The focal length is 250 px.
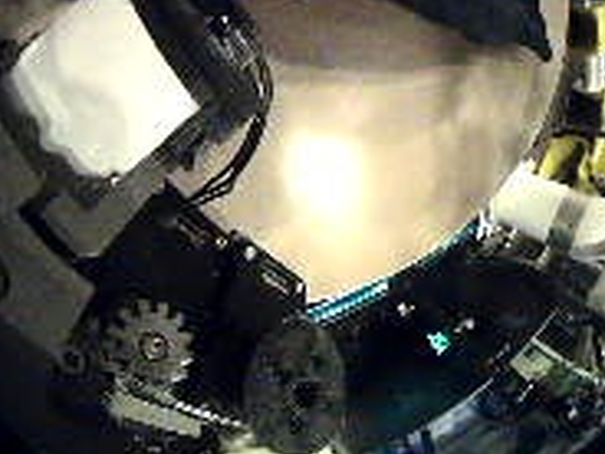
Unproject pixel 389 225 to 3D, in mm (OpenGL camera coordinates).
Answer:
(72, -2, -214)

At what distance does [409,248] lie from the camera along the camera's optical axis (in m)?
0.244

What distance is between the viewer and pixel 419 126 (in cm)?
16.9

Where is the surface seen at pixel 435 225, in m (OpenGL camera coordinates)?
(0.129, -0.008, -0.241)

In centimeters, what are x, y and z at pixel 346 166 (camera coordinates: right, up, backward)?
(3.0, 4.0, -16.7)

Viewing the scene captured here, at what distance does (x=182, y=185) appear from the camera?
142 mm

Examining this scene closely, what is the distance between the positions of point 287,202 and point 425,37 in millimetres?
154

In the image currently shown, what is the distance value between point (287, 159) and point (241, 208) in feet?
0.142

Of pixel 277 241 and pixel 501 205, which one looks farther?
pixel 501 205

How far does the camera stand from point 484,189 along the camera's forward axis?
0.247 meters

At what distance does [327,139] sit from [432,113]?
0.302 ft

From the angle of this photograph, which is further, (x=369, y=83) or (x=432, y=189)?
(x=432, y=189)

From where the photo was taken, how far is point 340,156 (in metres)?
0.161

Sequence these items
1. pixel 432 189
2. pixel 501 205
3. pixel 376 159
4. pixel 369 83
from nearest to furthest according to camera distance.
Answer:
pixel 369 83, pixel 376 159, pixel 432 189, pixel 501 205

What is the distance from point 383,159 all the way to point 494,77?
15.0 centimetres

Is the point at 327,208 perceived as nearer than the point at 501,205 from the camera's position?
Yes

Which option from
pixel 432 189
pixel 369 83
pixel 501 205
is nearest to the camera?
pixel 369 83

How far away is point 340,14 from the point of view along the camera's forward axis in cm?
10.6

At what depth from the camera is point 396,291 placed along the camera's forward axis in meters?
0.385

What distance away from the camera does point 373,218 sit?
0.667ft

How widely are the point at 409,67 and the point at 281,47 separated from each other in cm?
9.4

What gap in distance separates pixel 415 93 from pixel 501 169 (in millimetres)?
180

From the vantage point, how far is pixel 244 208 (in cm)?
16.3
